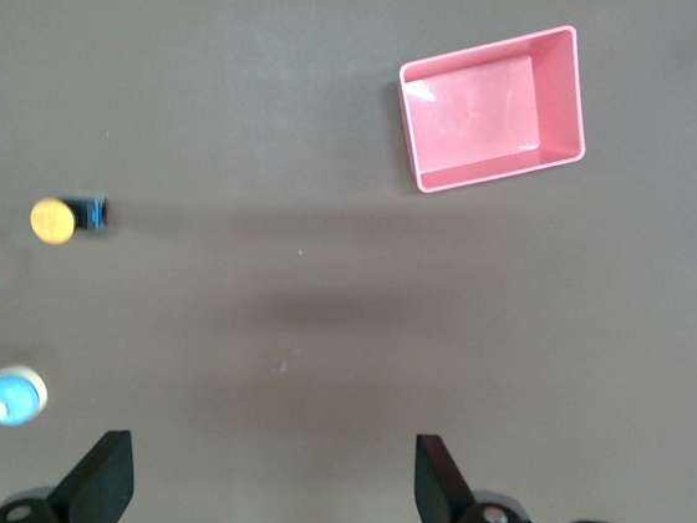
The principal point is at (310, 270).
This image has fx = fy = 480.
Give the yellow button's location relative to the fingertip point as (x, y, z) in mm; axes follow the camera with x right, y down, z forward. (-223, -109, 269)
